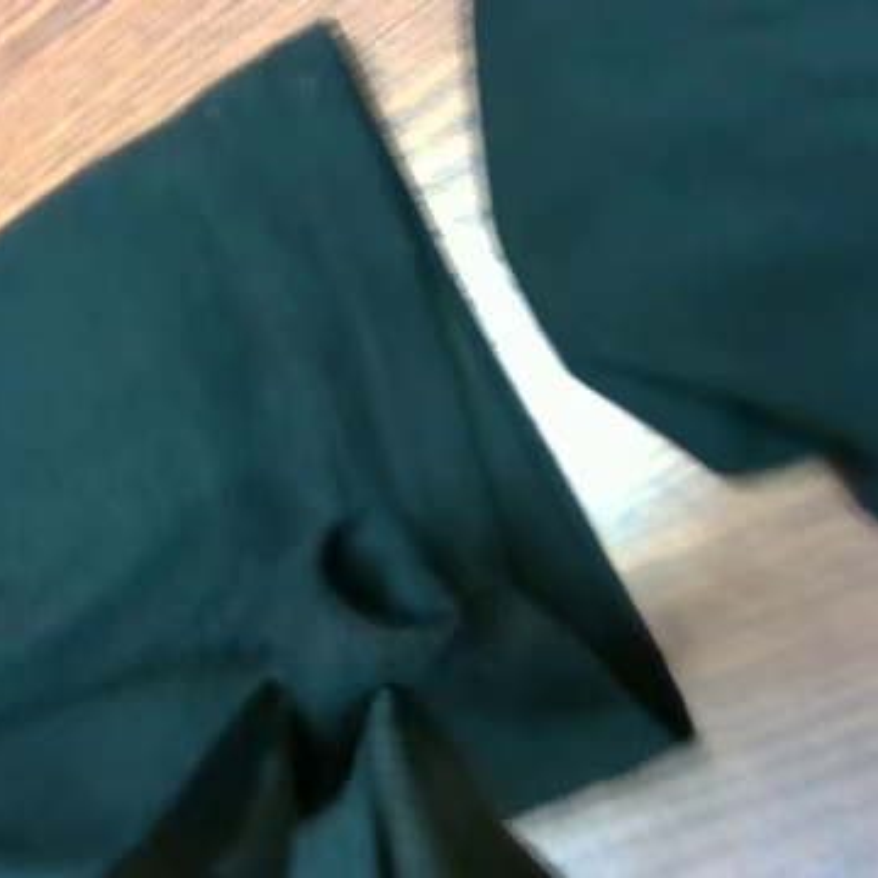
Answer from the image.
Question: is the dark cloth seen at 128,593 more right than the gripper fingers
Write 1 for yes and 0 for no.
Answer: 0

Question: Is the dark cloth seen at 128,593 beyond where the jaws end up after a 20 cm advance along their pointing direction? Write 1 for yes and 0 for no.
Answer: 0

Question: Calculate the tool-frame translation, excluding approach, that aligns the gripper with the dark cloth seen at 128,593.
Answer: left by 5.4 cm and down by 5.4 cm

